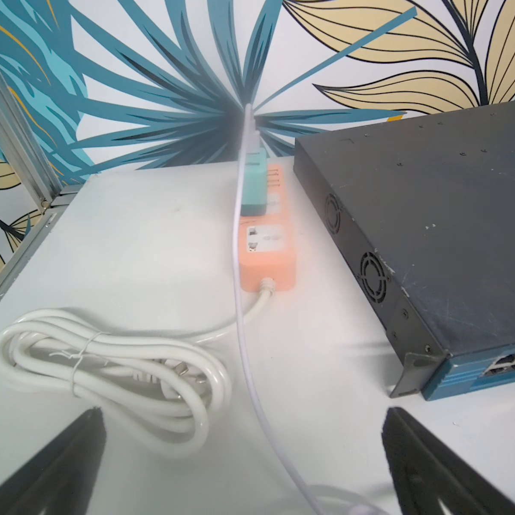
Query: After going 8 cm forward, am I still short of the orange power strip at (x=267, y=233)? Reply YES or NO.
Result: YES.
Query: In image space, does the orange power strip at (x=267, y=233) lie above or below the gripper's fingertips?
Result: Above.
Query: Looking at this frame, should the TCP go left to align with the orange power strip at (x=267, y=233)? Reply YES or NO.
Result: NO.
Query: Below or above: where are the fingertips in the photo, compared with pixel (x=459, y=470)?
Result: Above.
